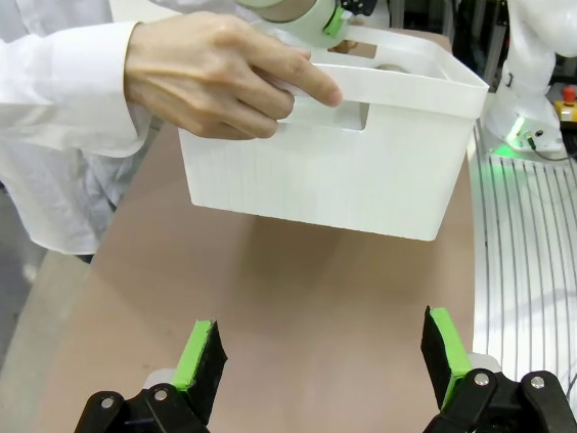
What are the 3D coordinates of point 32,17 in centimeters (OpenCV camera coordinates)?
(-36.1, -28.3, 38.0)

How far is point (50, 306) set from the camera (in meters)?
1.512

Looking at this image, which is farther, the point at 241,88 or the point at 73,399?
the point at 73,399

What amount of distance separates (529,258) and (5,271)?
7.656 feet

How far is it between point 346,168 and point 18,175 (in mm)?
539

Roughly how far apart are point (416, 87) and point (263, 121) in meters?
0.119

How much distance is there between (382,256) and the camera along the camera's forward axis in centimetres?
52.5

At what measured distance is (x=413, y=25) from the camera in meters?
2.313

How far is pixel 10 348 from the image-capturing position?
139.1cm

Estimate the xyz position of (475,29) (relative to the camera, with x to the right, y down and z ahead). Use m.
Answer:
(1.239, -1.256, 2.038)

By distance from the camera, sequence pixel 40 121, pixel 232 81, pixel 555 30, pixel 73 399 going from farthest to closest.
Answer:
pixel 555 30
pixel 73 399
pixel 40 121
pixel 232 81

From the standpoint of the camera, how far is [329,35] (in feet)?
1.256

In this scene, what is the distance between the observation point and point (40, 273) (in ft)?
5.334

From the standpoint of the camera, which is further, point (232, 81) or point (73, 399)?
point (73, 399)

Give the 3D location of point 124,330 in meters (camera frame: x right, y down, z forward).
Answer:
(-0.245, 0.168, 0.496)

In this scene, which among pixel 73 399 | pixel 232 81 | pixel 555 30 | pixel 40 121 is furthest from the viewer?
pixel 555 30

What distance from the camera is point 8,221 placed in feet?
6.110

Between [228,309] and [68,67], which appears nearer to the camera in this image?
[68,67]

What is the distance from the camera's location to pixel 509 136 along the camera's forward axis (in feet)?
2.532

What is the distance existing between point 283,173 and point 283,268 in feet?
0.738

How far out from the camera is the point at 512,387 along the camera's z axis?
8.5cm

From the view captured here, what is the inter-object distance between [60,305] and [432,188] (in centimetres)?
176.0

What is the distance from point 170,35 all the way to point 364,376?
0.425 m
